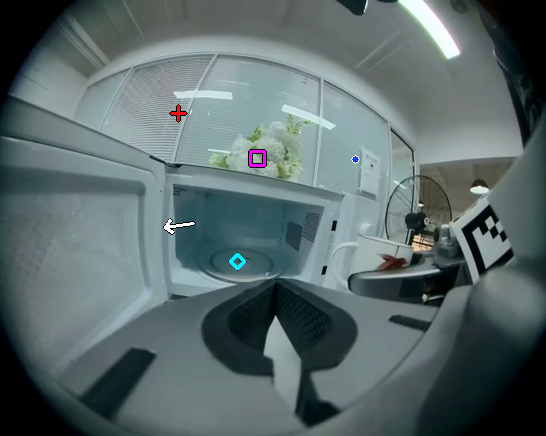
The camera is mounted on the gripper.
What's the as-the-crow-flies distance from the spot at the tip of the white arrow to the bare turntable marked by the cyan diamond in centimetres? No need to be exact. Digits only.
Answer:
20
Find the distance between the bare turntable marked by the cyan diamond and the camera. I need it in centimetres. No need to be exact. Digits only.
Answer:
33
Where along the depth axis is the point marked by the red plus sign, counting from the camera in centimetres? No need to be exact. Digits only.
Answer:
69
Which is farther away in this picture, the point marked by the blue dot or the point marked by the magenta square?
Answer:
point marked by the blue dot
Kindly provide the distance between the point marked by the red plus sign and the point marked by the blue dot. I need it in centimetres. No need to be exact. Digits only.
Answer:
159
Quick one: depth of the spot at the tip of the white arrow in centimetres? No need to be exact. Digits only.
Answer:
17
